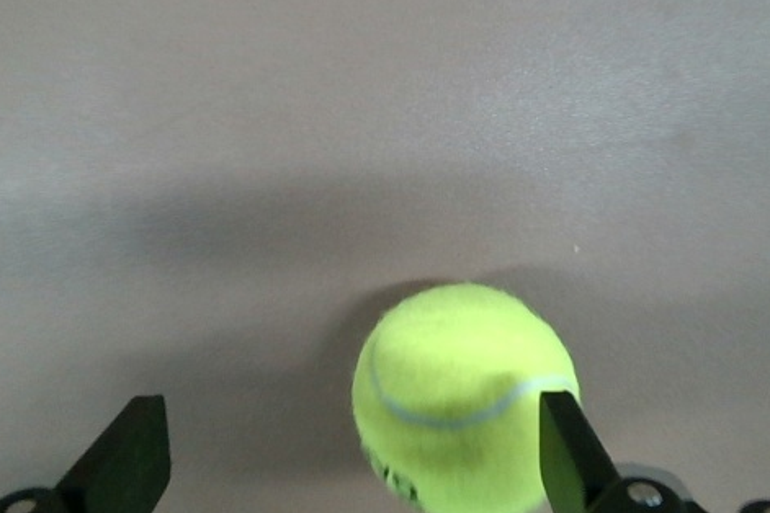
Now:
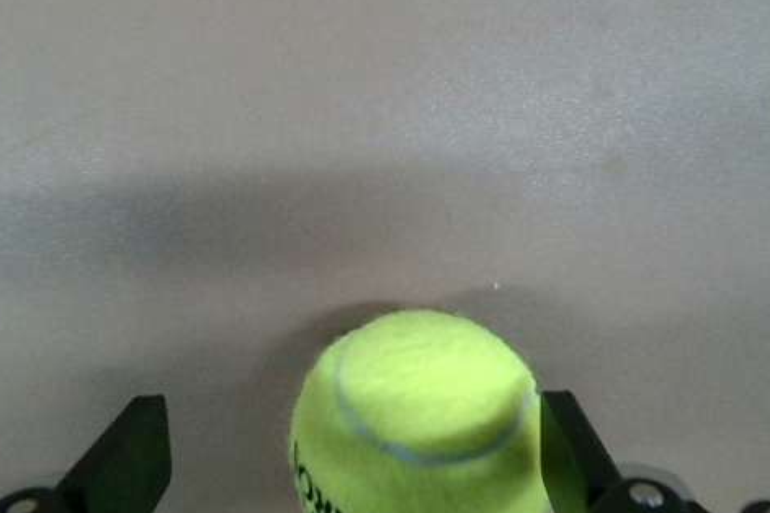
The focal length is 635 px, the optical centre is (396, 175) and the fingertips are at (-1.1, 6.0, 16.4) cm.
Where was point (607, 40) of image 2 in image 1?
[673, 26]
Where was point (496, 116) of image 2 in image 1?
[573, 97]
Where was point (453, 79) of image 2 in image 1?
[534, 65]
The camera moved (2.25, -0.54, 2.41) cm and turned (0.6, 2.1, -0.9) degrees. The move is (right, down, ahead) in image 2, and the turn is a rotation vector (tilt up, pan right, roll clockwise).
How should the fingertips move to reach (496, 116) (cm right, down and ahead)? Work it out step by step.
Same point in image 1: (573, 97)
Lens distortion: small
With the camera's turn undone = (573, 97) rotated by (-0.6, -2.1, 0.9) degrees = (549, 107)
Disparity in x = 549 - 496 = 53 px
Pixels from centre = 549 - 396 = 153 px
Depth = (focal length * move right - pixels from centre * move ahead) / disparity = (635 * 2.25 - 153 * 2.41) / 53 = (1428.75 - 368.73) / 53 = 1060.02 / 53 = 20.0 cm
Right of the camera = (x - centre x) * depth / focal length = (496 - 396) * 20.0 / 635 = 3.1 cm
Down from the camera = (y - centre y) * depth / focal length = (116 - 175) * 20.0 / 635 = -1.9 cm
Offset = (right, down, depth) - fingertips = (3.1, -1.9, 20.0) - (-1.1, 6.0, 16.4) = (4.2, -7.9, 3.6) cm
Would closing now pinch that exact spot? no
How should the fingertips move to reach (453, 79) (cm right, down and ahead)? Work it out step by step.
Same point in image 1: (534, 65)
Lens distortion: small
With the camera's turn undone = (534, 65) rotated by (-0.6, -2.1, 0.9) degrees = (511, 75)
Disparity in x = 511 - 453 = 58 px
Pixels from centre = 511 - 396 = 115 px
Depth = (focal length * move right - pixels from centre * move ahead) / disparity = (635 * 2.25 - 115 * 2.41) / 58 = (1428.75 - 277.15) / 58 = 1151.6 / 58 = 19.9 cm
Right of the camera = (x - centre x) * depth / focal length = (453 - 396) * 19.9 / 635 = 1.8 cm
Down from the camera = (y - centre y) * depth / focal length = (79 - 175) * 19.9 / 635 = -3.0 cm
Offset = (right, down, depth) - fingertips = (1.8, -3.0, 19.9) - (-1.1, 6.0, 16.4) = (2.9, -9.0, 3.5) cm
Would closing now pinch that exact spot? no
